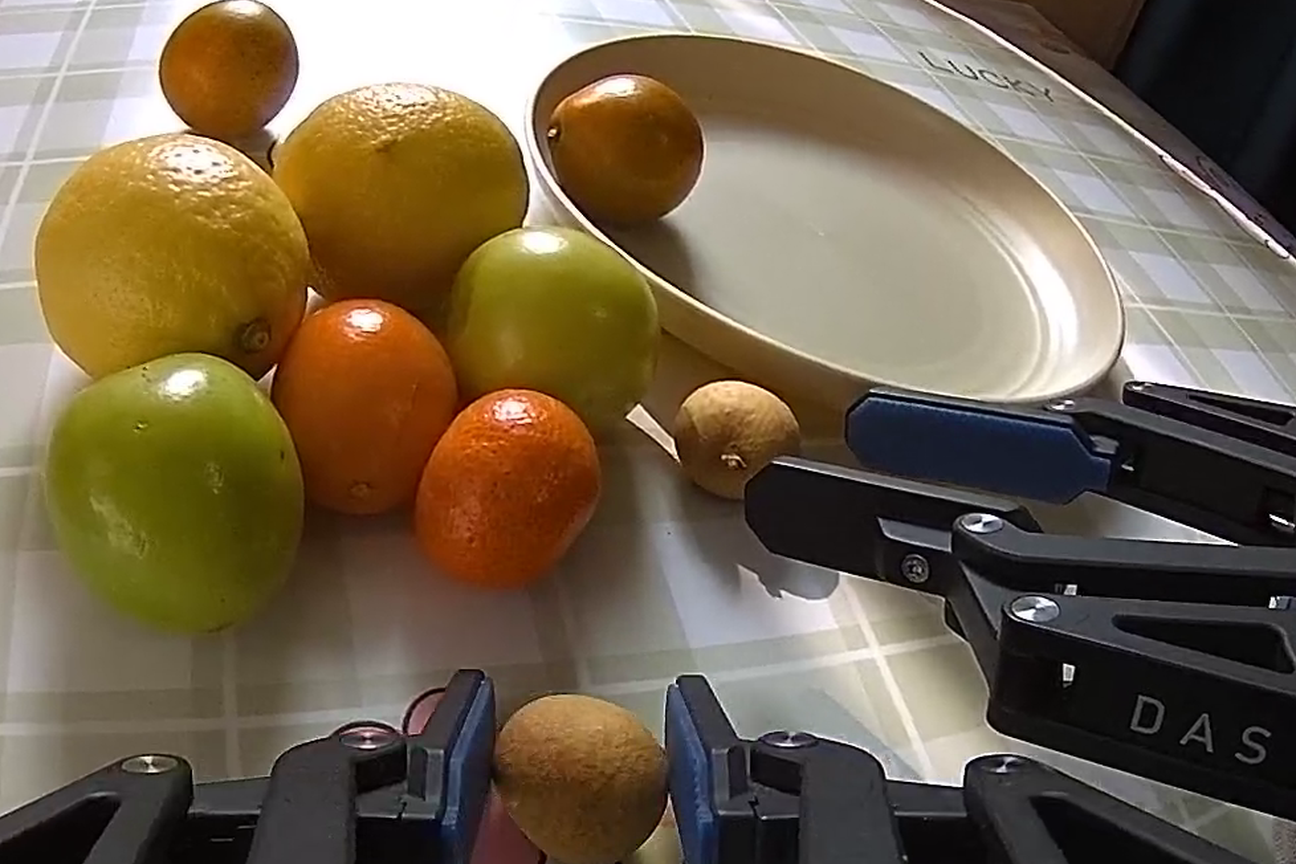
the green fruit at <170, 479> observed depth: 5.8 inches.
estimated width of the tangerine at <509, 490>: 1.2 inches.
the tangerine at <509, 490>-the plate at <855, 239> closer to camera: The tangerine.
